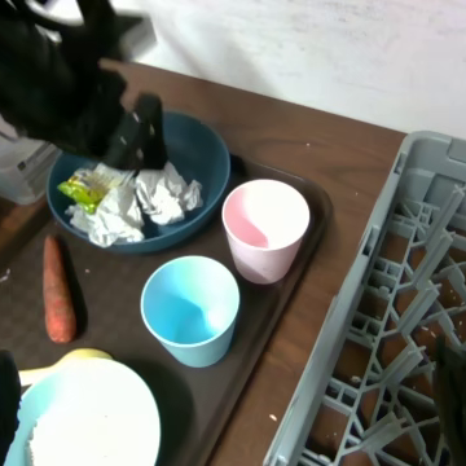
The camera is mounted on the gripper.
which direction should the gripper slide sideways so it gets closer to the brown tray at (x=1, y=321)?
left

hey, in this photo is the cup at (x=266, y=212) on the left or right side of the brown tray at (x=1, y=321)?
right

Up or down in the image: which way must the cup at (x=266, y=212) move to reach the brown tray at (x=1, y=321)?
down

